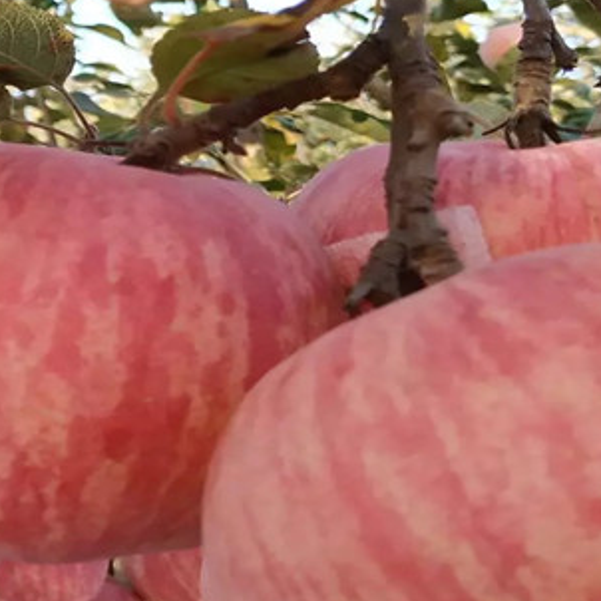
- distance camera to the twig at 257,108: 0.319 metres
- the twig at 257,108 to the surface at 568,207 dist: 0.070 metres
- viewer distance to the surface at 257,239: 0.322 metres
- depth at the surface at 590,460: 0.271 metres
- distance from camera to the surface at 106,490: 0.315 metres
- the surface at 568,207 depth (from camera): 0.360 metres
